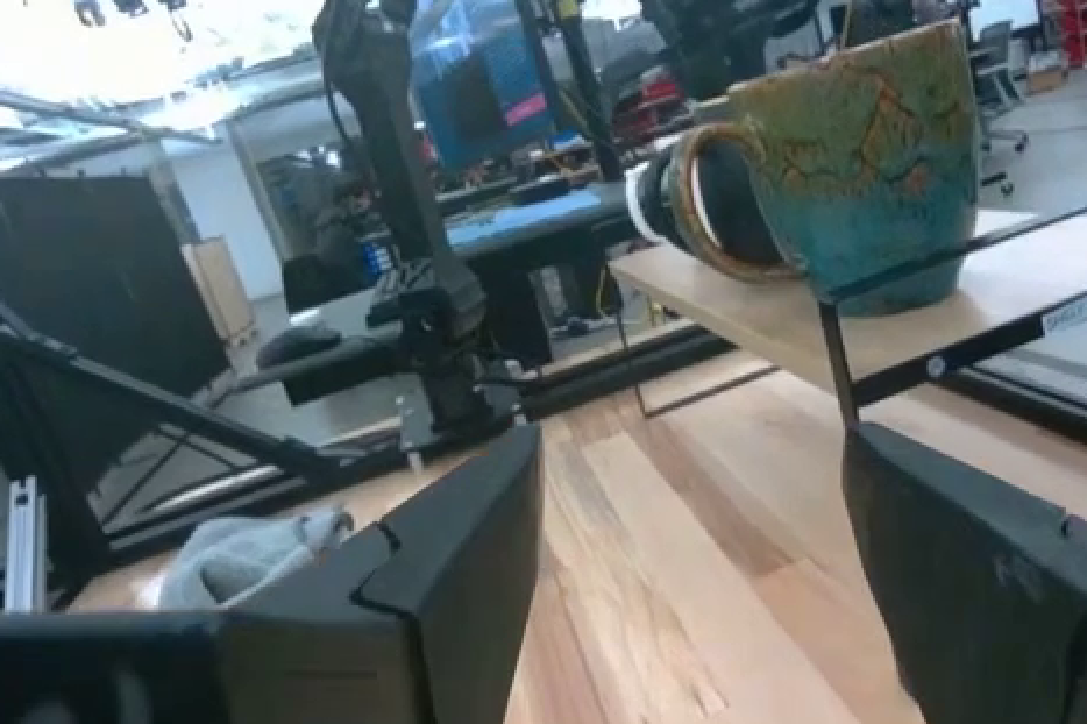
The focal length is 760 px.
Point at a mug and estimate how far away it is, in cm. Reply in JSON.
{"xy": [848, 129], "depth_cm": 29.9}
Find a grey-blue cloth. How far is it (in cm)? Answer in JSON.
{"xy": [243, 550], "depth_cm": 55.7}
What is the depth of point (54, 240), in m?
3.41
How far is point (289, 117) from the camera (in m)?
4.03
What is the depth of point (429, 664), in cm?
6.3
